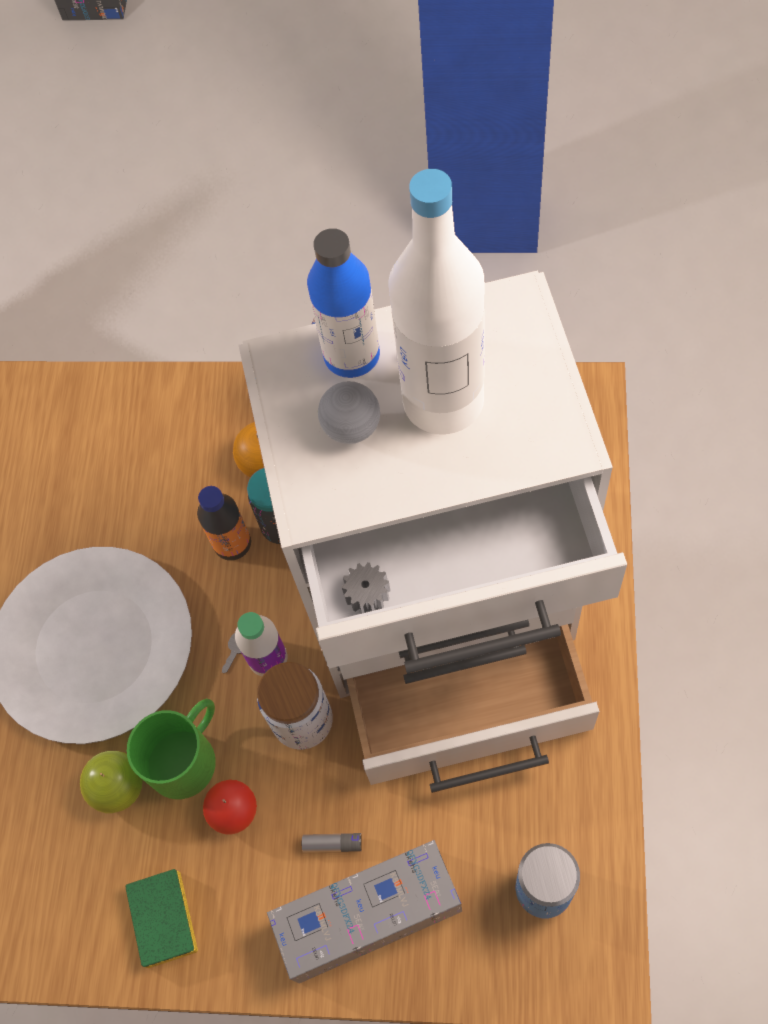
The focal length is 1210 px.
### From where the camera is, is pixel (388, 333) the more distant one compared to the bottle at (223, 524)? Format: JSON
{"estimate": false}

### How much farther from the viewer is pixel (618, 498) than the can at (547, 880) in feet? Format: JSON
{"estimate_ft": 1.0}

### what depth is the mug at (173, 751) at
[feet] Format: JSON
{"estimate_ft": 4.9}

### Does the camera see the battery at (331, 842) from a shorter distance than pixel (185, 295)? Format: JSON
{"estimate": true}

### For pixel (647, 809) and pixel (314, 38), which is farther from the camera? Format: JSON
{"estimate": "pixel (314, 38)"}

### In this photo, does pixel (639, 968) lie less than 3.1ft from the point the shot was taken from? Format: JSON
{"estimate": false}

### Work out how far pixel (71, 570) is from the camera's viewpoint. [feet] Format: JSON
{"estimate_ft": 5.3}

